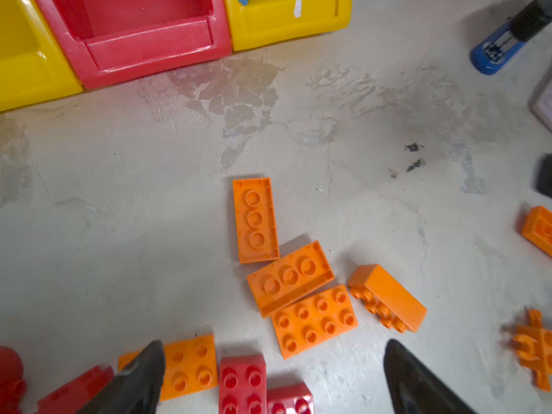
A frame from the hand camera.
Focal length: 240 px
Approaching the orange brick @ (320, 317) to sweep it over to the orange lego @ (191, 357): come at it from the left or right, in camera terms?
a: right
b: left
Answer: a
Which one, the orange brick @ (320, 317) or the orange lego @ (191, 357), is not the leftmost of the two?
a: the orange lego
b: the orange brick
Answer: b
